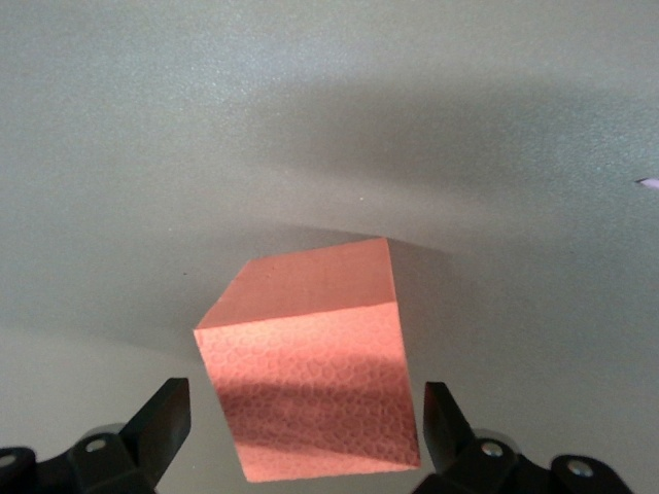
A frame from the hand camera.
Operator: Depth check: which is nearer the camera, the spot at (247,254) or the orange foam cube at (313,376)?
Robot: The closer one is the orange foam cube at (313,376).
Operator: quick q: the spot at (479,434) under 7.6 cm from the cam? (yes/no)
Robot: No
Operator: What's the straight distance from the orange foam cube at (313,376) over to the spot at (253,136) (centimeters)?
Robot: The distance is about 9.4 cm.
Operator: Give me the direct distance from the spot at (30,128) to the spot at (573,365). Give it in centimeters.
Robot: Estimated: 25.3 cm.
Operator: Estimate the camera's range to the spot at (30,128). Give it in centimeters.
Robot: The spot at (30,128) sits about 16.1 cm away.
